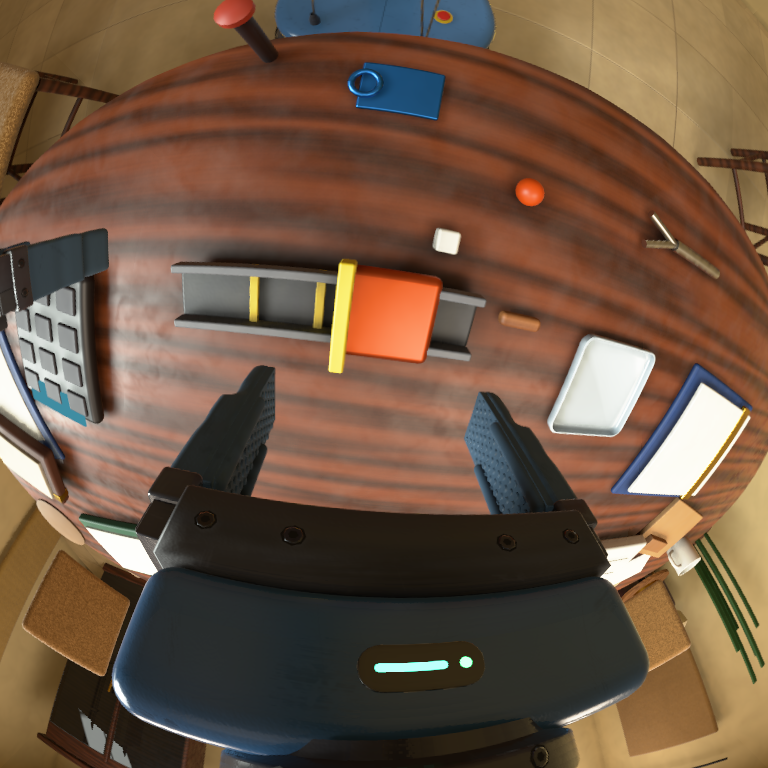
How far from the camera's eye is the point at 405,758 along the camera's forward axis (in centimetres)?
2.1

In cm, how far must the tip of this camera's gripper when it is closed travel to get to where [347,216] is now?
18.8

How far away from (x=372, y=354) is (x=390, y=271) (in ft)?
0.240

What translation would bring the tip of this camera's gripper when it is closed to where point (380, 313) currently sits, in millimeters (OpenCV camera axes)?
(1, -68, 113)

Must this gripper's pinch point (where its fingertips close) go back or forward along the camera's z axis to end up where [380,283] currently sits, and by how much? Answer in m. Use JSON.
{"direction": "forward", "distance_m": 0.100}

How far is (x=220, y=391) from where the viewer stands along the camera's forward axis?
1.119ft

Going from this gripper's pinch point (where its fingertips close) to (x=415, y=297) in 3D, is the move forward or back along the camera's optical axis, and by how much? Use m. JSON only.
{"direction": "forward", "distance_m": 0.107}

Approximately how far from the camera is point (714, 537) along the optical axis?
1774 millimetres

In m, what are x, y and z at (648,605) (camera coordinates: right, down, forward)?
(1.503, 1.259, 1.144)

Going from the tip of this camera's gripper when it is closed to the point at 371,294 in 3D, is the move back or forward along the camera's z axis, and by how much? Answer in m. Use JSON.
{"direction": "forward", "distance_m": 0.105}

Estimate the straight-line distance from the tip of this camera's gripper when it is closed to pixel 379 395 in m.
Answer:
0.196

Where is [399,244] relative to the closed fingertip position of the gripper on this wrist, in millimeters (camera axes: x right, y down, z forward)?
(17, -132, 119)

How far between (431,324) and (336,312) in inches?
3.21

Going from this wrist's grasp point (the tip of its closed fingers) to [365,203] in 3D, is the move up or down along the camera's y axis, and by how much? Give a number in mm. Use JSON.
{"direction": "up", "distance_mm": 164}

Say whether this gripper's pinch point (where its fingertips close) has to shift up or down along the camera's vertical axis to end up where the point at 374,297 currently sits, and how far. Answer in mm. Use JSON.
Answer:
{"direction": "up", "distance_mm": 79}

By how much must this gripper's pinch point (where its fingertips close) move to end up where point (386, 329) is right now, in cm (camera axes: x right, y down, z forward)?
(0.6, -5.5, 12.0)

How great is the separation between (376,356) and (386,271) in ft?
0.244

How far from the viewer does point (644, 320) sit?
30.8 centimetres

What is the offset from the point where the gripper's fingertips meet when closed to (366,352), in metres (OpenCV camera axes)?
(-0.011, -0.037, 0.130)

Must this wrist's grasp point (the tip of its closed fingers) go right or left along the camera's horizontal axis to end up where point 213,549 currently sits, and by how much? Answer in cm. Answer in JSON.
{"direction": "left", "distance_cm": 2.7}
